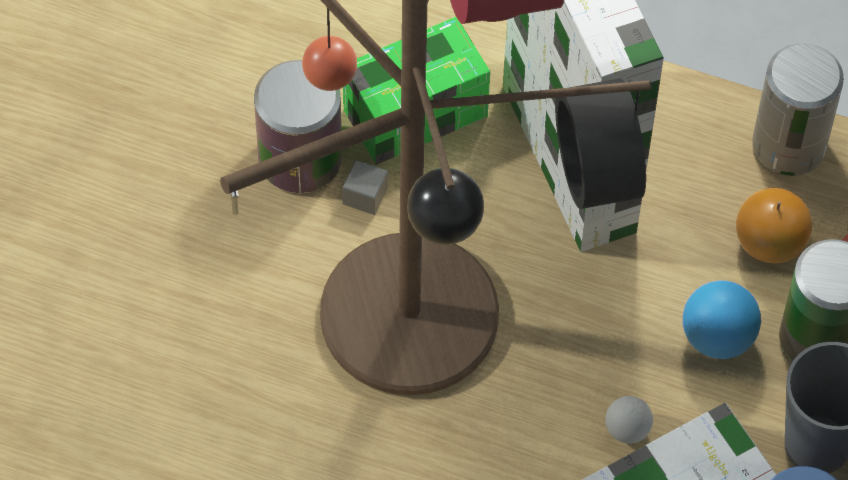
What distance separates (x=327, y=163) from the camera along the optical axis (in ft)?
8.512

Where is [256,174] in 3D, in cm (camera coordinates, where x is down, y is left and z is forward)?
(-4.8, 12.4, 220.5)

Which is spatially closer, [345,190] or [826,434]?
[826,434]

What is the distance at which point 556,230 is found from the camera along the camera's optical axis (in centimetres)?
261.1

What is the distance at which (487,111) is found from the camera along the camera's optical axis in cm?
265.7

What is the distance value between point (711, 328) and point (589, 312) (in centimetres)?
12.1

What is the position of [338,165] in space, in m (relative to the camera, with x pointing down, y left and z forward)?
(-0.065, 0.075, 2.624)

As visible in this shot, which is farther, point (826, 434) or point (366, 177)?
point (366, 177)

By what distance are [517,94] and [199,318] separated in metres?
0.455

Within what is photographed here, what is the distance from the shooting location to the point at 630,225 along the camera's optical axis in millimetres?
2592

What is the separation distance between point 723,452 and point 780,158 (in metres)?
0.294

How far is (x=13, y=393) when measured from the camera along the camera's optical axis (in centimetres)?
252.8

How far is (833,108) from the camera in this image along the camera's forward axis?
8.393 feet

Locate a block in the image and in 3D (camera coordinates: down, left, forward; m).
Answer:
(365, 187), at (-0.046, 0.051, 2.594)

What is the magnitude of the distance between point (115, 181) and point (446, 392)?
356 mm

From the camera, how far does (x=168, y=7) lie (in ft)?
8.916

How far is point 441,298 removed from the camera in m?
2.561
